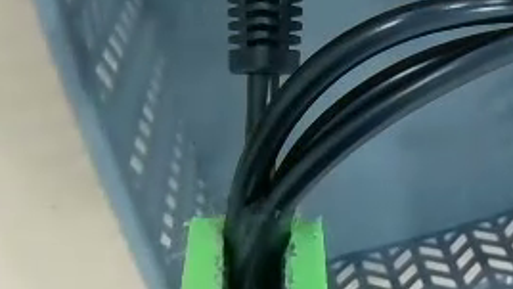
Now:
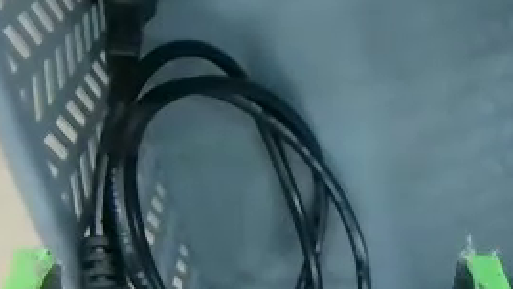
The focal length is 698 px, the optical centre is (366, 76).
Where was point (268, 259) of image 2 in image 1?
hidden
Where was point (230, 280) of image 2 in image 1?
hidden
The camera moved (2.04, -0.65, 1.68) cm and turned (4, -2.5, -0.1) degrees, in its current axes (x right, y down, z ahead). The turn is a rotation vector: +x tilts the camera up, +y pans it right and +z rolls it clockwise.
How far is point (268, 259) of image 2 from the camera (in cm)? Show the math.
In image 1: hidden, so can't triangulate
Depth ≈ 34.8 cm
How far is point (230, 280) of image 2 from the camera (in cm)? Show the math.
In image 1: hidden, so can't triangulate
Depth ≈ 34.9 cm
